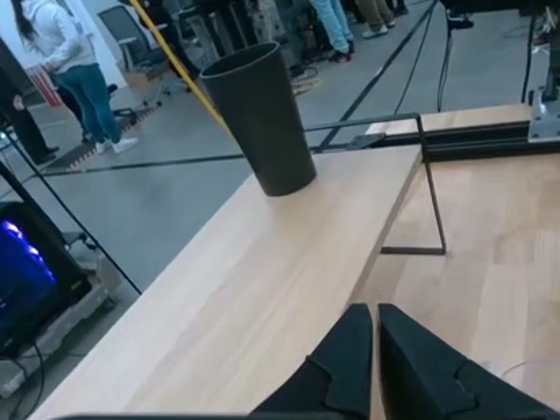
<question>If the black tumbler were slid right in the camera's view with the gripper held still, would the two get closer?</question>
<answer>Yes.</answer>
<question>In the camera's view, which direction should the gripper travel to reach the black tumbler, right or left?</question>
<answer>Left.</answer>
